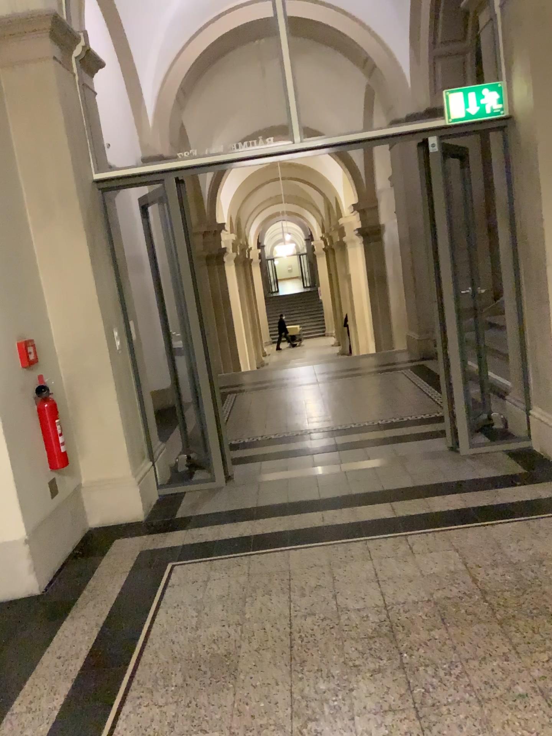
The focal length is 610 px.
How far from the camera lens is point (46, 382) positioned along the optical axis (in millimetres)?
3475

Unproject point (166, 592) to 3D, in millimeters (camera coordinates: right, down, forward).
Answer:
(-510, 1098, 2885)

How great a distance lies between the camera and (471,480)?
3697 millimetres

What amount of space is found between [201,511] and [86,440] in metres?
0.86

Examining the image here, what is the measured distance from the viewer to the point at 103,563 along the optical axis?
3279 millimetres

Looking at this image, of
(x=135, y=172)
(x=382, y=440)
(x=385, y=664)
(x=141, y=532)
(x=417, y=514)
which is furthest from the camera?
(x=382, y=440)

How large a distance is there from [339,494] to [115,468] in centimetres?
142

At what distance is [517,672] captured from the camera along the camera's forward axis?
2.05 meters

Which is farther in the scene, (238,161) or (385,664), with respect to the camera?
(238,161)

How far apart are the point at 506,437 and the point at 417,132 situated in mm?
2187

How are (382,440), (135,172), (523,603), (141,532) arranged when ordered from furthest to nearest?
(382,440), (135,172), (141,532), (523,603)

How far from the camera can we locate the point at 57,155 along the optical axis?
356 centimetres

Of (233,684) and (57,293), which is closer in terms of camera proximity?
(233,684)

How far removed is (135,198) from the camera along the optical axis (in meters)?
4.36

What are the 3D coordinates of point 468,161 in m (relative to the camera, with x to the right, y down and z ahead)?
(1.42, -1.45, 4.46)

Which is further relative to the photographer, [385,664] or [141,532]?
[141,532]

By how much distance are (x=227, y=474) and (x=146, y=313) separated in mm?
1395

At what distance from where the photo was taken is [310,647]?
7.59ft

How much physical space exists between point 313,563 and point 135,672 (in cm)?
100

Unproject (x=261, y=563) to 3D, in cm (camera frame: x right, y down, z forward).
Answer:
(-7, 102, 305)

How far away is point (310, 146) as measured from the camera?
3.91m

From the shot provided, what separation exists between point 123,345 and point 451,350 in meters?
2.17

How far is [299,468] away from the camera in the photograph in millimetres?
4398
